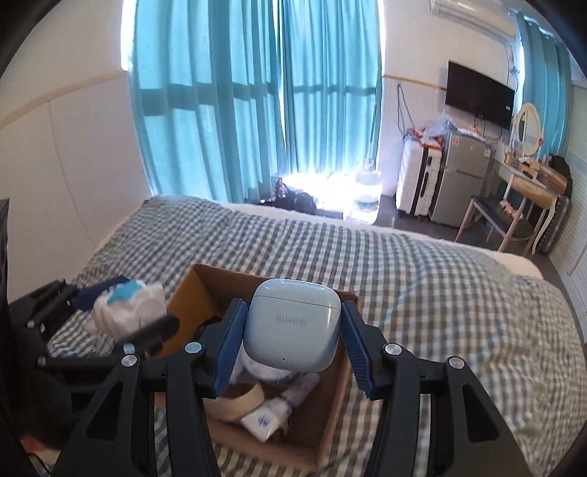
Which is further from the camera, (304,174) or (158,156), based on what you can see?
(304,174)

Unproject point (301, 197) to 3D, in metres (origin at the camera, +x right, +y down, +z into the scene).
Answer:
(0.071, -0.415, 1.871)

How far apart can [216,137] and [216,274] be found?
125.7 centimetres

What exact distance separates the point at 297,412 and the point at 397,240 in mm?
384

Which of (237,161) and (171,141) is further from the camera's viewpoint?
(237,161)

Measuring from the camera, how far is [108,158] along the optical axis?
1.853 ft

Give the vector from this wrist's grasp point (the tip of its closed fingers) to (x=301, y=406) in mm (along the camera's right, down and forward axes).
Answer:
(9, 172, 115)

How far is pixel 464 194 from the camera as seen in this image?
4.754 ft

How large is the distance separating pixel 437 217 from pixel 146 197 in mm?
2069

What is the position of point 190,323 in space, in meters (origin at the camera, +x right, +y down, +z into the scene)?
(-0.146, 0.108, 0.286)

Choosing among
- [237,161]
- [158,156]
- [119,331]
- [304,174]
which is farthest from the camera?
[304,174]

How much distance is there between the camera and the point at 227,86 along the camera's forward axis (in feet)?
3.748

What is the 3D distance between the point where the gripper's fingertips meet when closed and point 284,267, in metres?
0.293

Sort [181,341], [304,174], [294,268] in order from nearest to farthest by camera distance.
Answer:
[181,341], [294,268], [304,174]

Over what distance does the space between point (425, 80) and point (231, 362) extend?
2251 mm

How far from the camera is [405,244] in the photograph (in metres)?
0.435

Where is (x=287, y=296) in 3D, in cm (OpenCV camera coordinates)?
(-0.3, 2.4, 11.1)

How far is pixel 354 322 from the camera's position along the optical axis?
0.312 feet

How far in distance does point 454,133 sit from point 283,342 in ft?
6.235

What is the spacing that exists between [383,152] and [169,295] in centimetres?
208.6

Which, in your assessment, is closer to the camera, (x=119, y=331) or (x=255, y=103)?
(x=119, y=331)

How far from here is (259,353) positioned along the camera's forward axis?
0.102m

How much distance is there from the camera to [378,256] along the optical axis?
40.4cm

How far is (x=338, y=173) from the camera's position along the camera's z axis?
2.071 metres

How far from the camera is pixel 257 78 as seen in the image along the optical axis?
4.669ft

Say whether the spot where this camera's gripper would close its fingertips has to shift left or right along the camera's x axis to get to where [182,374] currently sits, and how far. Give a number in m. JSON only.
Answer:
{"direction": "left", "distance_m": 0.038}

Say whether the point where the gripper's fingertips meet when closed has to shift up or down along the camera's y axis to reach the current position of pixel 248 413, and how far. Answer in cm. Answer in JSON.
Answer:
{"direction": "down", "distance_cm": 14.5}
